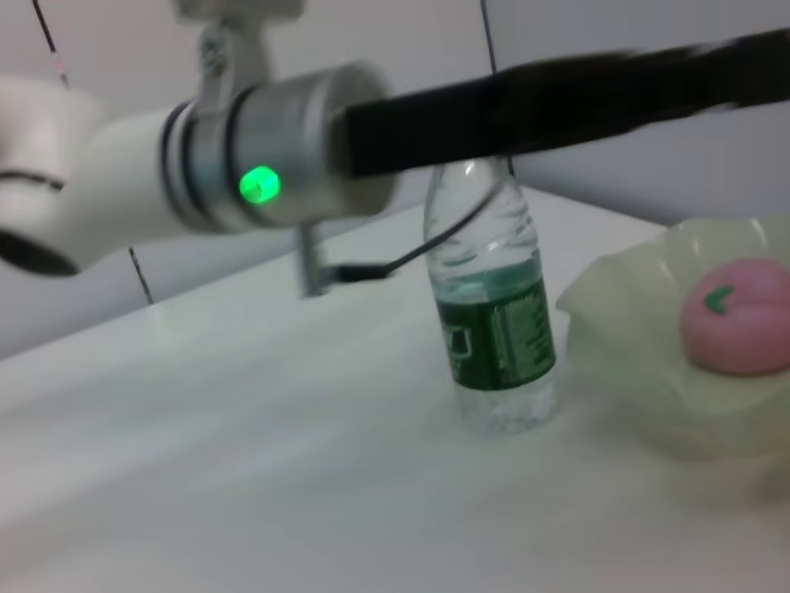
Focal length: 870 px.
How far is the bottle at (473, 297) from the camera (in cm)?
45.9
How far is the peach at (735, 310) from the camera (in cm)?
49.6
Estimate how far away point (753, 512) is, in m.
0.390
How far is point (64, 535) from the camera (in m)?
0.522
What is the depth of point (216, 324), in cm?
77.2
